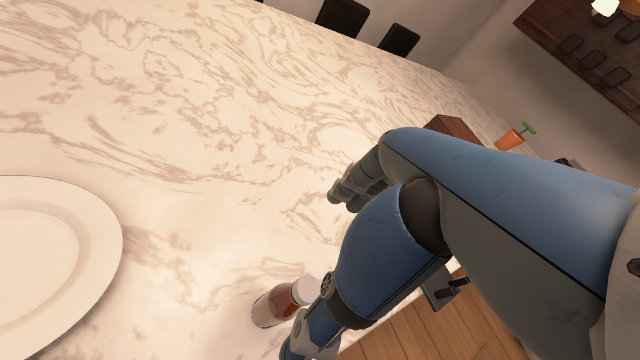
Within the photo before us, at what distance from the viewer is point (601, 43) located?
177.8cm

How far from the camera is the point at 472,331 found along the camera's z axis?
72.39 inches

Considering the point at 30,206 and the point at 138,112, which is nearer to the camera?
the point at 30,206

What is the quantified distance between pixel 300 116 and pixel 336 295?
2.372 ft

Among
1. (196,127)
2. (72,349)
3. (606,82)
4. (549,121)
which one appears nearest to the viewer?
(72,349)

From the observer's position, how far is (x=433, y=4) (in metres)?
2.328

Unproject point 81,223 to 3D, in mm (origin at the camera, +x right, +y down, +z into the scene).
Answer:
(-361, 66, 359)

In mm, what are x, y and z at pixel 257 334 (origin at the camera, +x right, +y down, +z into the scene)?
(-105, 259, 398)

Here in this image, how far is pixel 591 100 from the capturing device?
7.348ft

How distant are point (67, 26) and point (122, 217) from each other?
1.728 feet

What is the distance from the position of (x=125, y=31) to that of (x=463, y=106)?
217.2 cm

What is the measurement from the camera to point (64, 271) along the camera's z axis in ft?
1.076

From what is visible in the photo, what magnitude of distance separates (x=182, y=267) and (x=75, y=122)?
1.144 ft

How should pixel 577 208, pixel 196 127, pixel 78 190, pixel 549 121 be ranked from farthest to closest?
pixel 549 121, pixel 196 127, pixel 78 190, pixel 577 208

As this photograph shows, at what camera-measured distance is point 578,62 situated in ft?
6.034

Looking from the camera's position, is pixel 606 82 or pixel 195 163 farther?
pixel 606 82

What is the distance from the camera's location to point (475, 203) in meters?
0.084

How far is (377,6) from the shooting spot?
2.108m

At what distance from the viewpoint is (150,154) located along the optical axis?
483mm

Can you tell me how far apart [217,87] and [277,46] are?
0.448 m

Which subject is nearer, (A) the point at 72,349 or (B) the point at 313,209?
(A) the point at 72,349

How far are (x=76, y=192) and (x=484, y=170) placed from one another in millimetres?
531

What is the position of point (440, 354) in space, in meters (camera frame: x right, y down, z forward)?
(0.809, 1.171, 1.590)
